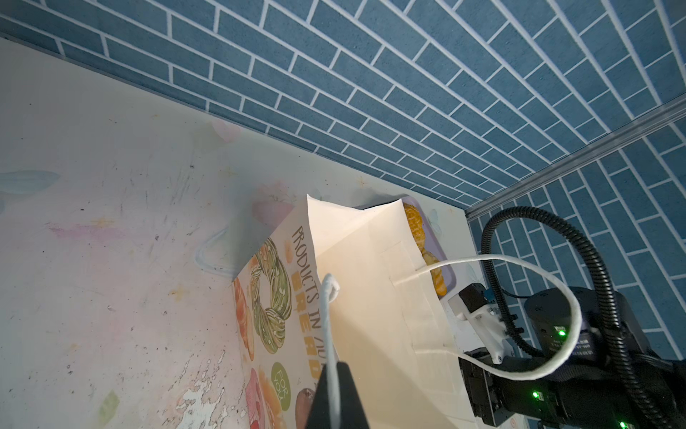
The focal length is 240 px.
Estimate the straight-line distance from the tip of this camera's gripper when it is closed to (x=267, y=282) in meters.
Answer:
0.154

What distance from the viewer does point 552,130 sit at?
0.619 meters

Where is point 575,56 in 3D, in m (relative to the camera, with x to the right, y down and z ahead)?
(0.457, -0.312, 0.456)

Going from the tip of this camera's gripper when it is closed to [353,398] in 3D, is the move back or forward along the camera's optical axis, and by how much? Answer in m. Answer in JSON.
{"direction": "back", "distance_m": 0.021}

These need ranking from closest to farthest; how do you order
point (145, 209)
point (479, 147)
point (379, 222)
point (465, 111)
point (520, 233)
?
1. point (379, 222)
2. point (145, 209)
3. point (465, 111)
4. point (479, 147)
5. point (520, 233)

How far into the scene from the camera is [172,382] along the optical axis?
1.021 ft

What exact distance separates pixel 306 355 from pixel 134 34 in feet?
1.808

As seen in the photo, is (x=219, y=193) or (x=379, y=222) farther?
(x=219, y=193)

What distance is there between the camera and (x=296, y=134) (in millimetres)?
591

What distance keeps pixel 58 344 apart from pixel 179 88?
0.436 meters

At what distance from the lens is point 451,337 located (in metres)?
0.215

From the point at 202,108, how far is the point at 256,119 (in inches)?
4.32

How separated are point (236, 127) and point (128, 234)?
279 mm

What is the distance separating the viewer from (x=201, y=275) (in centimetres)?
37.2

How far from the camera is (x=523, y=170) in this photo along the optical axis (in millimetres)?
759

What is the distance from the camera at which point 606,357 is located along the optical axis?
0.194 metres

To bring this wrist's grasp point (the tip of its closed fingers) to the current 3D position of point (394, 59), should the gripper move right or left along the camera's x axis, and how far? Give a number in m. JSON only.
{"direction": "right", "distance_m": 0.113}

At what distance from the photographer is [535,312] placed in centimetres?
22.1

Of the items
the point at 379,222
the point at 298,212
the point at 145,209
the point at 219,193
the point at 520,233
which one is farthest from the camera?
the point at 520,233

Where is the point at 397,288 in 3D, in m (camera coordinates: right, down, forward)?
(0.060, 0.052, 0.231)

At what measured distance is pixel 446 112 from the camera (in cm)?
55.5

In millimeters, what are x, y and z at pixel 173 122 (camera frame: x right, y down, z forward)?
(-300, -190, 444)

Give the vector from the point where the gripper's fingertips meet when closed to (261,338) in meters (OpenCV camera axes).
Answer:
(-0.080, 0.057, 0.167)

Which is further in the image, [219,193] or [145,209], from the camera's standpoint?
[219,193]

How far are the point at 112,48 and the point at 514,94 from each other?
78.4 cm

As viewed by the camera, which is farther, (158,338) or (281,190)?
(281,190)

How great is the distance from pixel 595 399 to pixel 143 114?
682mm
